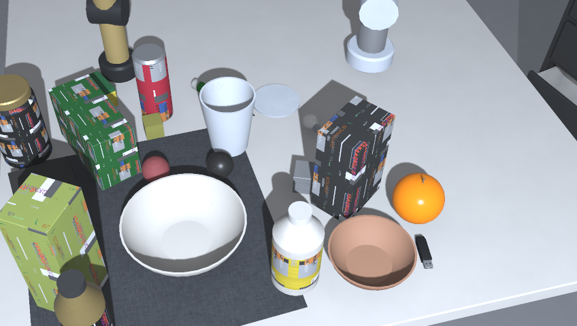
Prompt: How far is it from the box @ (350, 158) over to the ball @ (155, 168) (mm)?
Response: 306 millimetres

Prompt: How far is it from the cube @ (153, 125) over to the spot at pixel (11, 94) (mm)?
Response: 220 millimetres

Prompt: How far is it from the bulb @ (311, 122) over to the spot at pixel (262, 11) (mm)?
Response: 363 millimetres

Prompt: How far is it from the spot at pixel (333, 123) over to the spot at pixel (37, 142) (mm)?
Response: 460 millimetres

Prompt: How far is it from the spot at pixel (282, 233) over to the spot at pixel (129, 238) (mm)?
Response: 229 millimetres

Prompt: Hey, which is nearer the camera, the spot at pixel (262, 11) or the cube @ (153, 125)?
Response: the cube @ (153, 125)

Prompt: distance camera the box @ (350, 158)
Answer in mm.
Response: 859 millimetres

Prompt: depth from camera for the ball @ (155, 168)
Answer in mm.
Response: 969 millimetres

